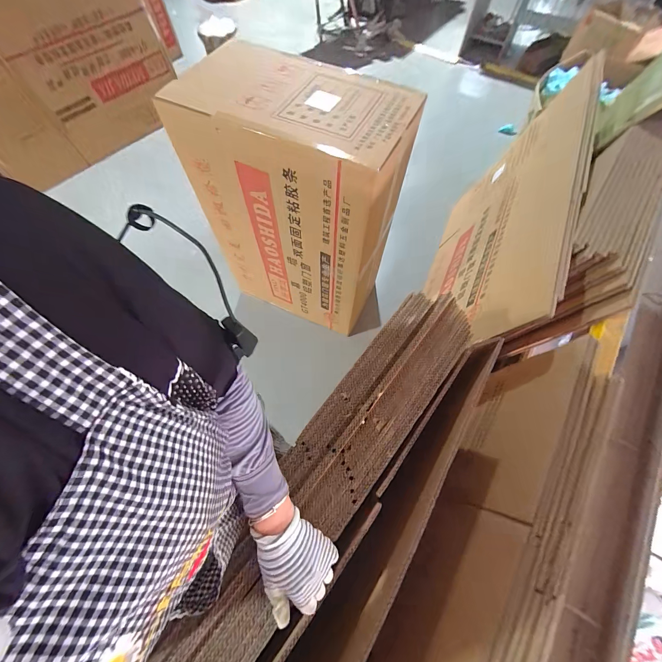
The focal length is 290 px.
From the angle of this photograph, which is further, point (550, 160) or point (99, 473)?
point (550, 160)

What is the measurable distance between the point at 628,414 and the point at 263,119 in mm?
2194

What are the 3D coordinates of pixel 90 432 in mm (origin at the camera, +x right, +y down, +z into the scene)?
(-135, 57, 161)

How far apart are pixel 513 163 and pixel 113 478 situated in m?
1.91

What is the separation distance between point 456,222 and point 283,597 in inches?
78.21

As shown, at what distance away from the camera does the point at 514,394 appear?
2.869 feet

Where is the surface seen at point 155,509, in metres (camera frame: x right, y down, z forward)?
(-0.115, 0.118, 0.188)

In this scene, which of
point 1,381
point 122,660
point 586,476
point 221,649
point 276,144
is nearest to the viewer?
point 1,381

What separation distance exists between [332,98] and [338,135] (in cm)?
17.9

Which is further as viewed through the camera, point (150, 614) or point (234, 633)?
point (234, 633)

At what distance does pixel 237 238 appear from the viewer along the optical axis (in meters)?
1.27

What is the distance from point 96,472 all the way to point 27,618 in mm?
72

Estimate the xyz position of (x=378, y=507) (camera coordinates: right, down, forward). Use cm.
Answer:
(8.1, 29.9, 48.4)

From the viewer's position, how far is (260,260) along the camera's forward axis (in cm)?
145.2

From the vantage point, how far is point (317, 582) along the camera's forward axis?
406 mm

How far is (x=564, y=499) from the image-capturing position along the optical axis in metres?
0.49

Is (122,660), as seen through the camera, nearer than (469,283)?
Yes

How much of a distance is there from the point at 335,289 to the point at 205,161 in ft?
2.18

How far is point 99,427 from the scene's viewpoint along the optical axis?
16.4 cm

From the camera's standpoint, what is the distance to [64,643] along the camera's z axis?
152 mm

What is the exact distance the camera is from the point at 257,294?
1649 millimetres

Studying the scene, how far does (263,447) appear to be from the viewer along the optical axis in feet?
1.31

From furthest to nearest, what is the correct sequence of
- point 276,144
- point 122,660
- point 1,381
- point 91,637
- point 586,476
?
point 276,144 > point 586,476 > point 122,660 > point 91,637 > point 1,381
